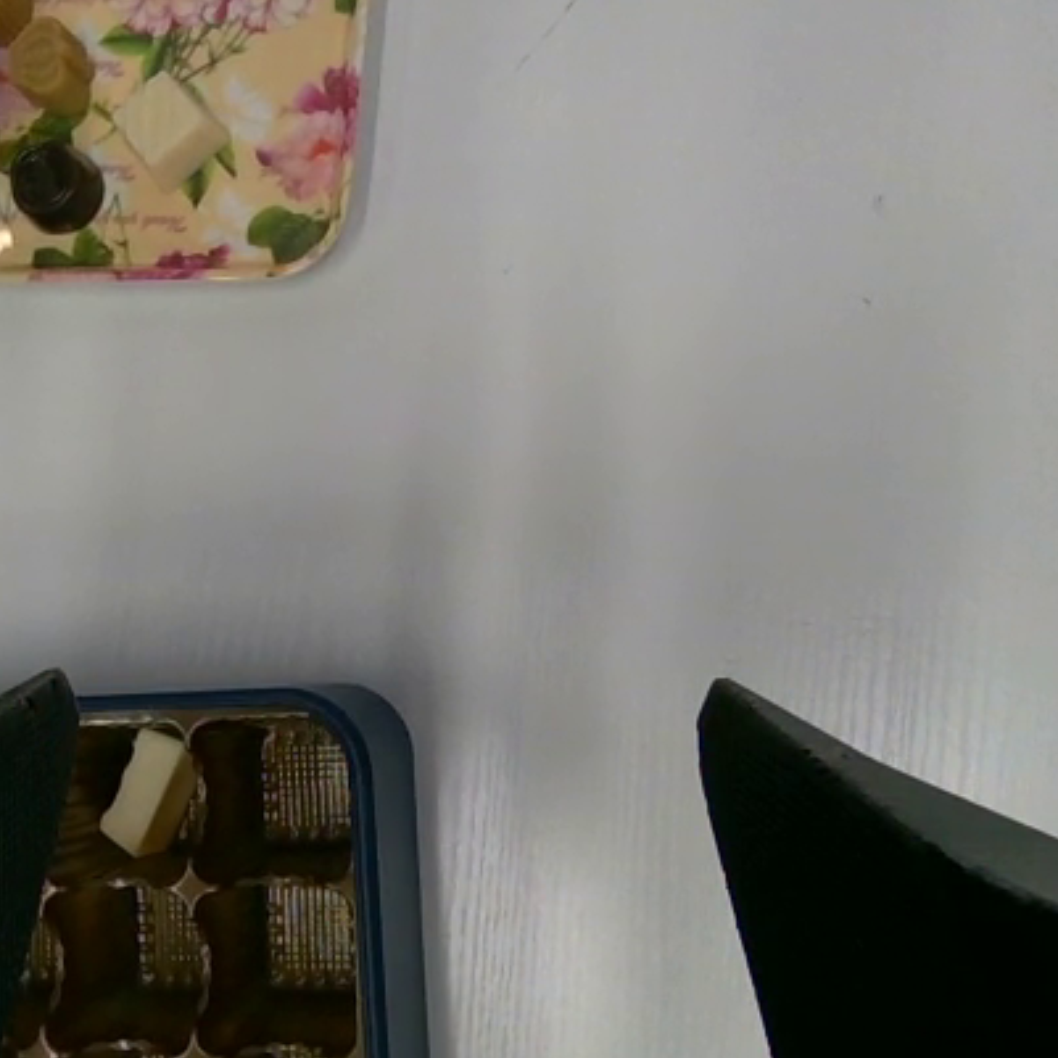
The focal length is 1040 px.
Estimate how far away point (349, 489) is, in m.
0.314
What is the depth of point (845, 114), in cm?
29.2
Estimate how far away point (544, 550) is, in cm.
30.1
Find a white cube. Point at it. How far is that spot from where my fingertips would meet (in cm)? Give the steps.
Where the fingertips would meet: at (382, 706), depth: about 14.9 cm
White cube: at (167, 130), depth: about 31.5 cm
Ahead = object depth - fingertip depth = 31.5 - 14.9 = 16.6 cm
Right of the fingertips: about -6.9 cm
Down from the fingertips: about -15.6 cm
Total distance = sqrt(ahead^2 + right^2 + down^2) = sqrt(16.6^2 + (-6.9)^2 + (-15.6)^2) = 23.8 cm
